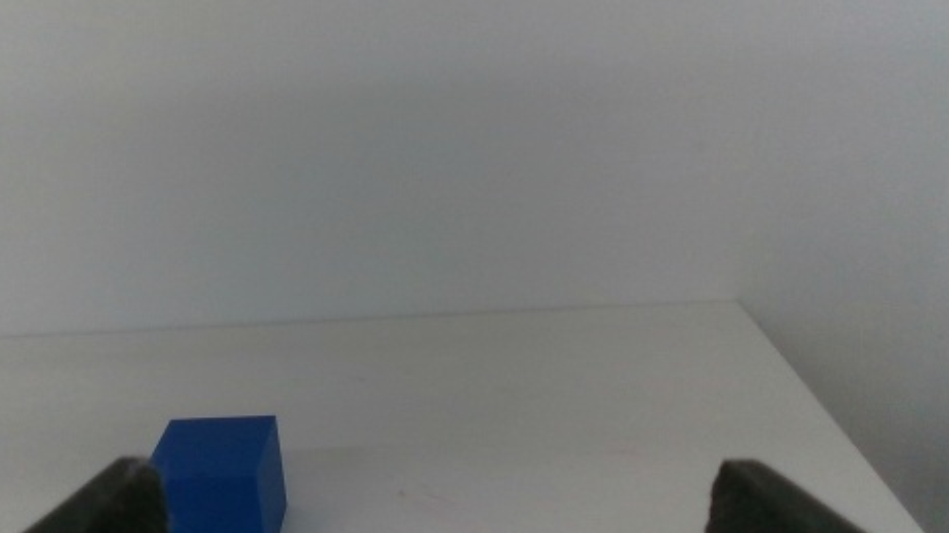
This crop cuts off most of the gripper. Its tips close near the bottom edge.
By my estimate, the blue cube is 39.4 cm from the camera.
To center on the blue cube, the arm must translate left.
